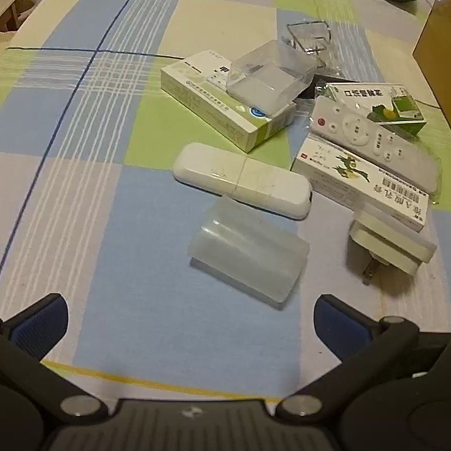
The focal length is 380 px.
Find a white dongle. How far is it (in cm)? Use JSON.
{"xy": [241, 180], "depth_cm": 29.5}
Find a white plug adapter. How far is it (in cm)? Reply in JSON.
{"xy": [391, 245], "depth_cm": 23.2}
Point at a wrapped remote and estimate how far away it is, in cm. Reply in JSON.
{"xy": [373, 138], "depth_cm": 31.7}
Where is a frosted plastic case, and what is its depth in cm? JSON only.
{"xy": [248, 254], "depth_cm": 24.6}
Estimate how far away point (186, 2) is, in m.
0.492
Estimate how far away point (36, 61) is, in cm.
39.5
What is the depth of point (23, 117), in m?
0.341
